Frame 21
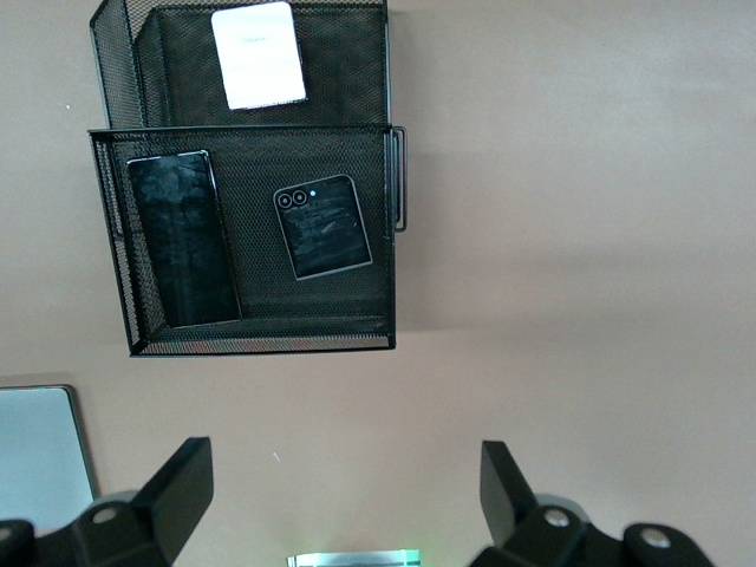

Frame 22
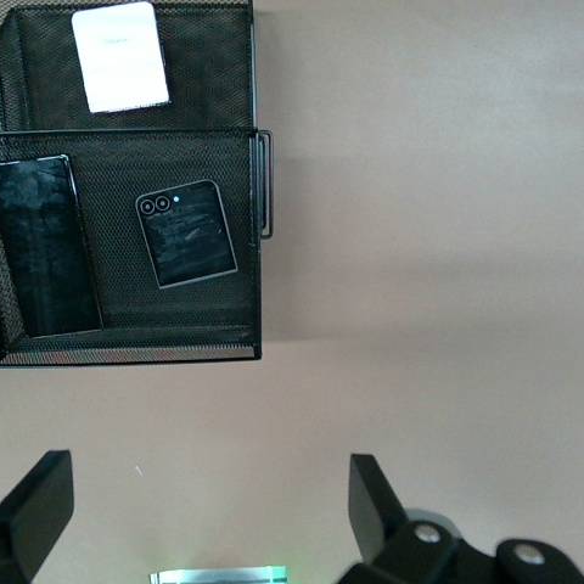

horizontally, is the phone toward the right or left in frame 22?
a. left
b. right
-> a
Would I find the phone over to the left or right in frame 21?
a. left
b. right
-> a
